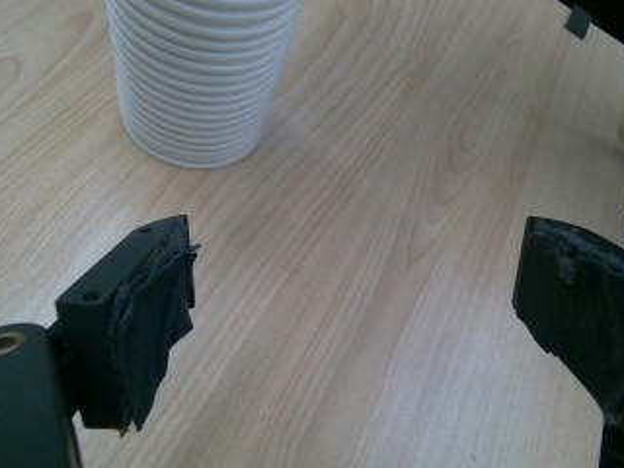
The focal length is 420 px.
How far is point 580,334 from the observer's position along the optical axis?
6.8 centimetres

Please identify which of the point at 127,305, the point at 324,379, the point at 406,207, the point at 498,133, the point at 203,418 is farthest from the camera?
the point at 498,133

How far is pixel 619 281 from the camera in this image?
0.060m

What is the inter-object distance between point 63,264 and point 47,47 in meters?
0.121

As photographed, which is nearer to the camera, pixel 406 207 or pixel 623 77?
pixel 406 207

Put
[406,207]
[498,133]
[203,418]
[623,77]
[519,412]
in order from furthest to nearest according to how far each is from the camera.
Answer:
[623,77], [498,133], [406,207], [519,412], [203,418]

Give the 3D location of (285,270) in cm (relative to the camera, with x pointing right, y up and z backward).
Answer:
(-1.2, -1.7, -20.0)

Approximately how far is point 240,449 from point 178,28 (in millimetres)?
154

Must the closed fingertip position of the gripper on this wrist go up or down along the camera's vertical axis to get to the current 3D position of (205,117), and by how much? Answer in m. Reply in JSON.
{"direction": "up", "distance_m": 0.051}

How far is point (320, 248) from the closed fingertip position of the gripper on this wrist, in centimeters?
10.0

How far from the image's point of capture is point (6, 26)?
8.41 inches

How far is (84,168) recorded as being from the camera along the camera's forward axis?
0.193m

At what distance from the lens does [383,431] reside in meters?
0.181

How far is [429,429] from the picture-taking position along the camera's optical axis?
0.187 m

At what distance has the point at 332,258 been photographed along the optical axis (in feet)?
0.690

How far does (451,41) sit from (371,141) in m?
0.135

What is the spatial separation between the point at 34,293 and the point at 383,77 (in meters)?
0.232

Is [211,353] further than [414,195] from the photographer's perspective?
No

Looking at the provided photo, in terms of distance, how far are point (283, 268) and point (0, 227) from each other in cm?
11.9

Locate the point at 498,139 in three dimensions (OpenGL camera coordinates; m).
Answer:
(0.127, 0.064, -0.287)

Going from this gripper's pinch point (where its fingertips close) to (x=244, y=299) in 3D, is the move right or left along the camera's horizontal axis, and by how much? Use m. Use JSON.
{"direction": "left", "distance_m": 0.040}

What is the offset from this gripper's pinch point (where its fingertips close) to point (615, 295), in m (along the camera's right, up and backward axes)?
(0.034, -0.007, 0.051)

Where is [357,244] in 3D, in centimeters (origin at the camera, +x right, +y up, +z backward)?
(2.4, -0.6, -21.8)

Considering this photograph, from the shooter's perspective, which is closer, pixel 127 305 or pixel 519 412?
pixel 127 305

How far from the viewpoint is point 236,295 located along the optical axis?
18.8 centimetres

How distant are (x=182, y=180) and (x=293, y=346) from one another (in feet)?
0.311

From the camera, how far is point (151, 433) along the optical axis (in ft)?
0.511
